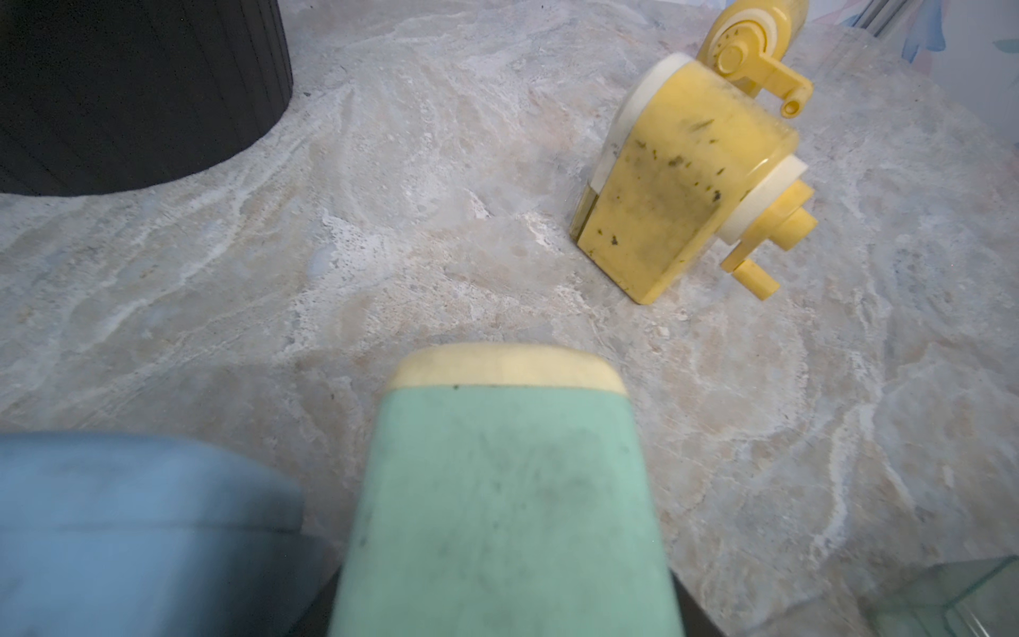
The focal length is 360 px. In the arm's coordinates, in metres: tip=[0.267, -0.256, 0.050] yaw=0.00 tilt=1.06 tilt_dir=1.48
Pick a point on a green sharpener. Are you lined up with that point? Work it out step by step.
Green sharpener: at (497, 496)
Where the gripper would land if lowered vertically: (502, 525)
Offset right in the image ≈ -0.008 m
Offset up in the image ≈ 0.000 m
Image right, in the arm's axes = (cos(yaw), sin(yaw)) = (cos(0.00), sin(0.00)) = (1.000, 0.000)
Image up, in the arm's axes = (-sin(yaw), cos(yaw)) = (0.000, 1.000)
Move = offset right × image right + offset up × image up = -0.008 × (1.000, 0.000) + 0.000 × (0.000, 1.000) = (-0.008, 0.000) m
New position = tip + move = (0.267, -0.256) + (-0.008, 0.000) = (0.259, -0.256) m
Distance to move = √((-0.008)² + 0.000²) = 0.008 m
Lined up (within 0.02 m)? 0.008 < 0.02, so yes
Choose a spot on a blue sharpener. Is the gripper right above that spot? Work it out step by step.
Blue sharpener: at (138, 524)
Where the gripper would land if lowered vertically: (502, 525)
Offset right in the image ≈ -0.062 m
Offset up in the image ≈ -0.004 m
Image right, in the arm's axes = (cos(yaw), sin(yaw)) = (cos(0.00), sin(0.00)) = (1.000, 0.000)
Image up, in the arm's axes = (-sin(yaw), cos(yaw)) = (0.000, 1.000)
Move = offset right × image right + offset up × image up = -0.062 × (1.000, 0.000) + (-0.004) × (0.000, 1.000) = (-0.062, -0.004) m
New position = tip + move = (0.267, -0.256) + (-0.062, -0.004) = (0.205, -0.260) m
Distance to move = √((-0.062)² + (-0.004)²) = 0.062 m
Lined up (within 0.02 m)? 0.062 ≥ 0.02, so no
